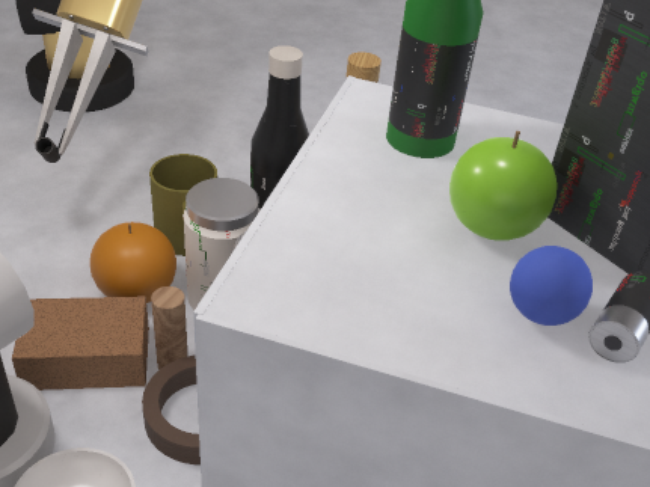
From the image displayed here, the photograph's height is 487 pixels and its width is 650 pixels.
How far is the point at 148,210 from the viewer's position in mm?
920

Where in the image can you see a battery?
(628, 317)

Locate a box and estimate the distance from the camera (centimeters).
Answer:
(85, 344), 69.4 centimeters

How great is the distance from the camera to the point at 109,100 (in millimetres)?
1076

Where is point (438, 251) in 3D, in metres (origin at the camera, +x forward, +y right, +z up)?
(0.480, 0.067, -0.005)

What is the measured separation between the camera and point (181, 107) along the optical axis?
1101 mm

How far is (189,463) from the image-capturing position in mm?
657

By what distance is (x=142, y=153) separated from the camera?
3.312 feet

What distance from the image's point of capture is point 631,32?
16.80 inches

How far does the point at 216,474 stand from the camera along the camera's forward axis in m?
0.502

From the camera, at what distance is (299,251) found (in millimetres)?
469

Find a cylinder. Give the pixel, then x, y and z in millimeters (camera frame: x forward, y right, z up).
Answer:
[169, 324], at (688, -133, -70)

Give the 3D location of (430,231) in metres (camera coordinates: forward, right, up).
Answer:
(0.494, 0.064, 0.007)

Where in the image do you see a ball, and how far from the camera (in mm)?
[551,285], 409 mm
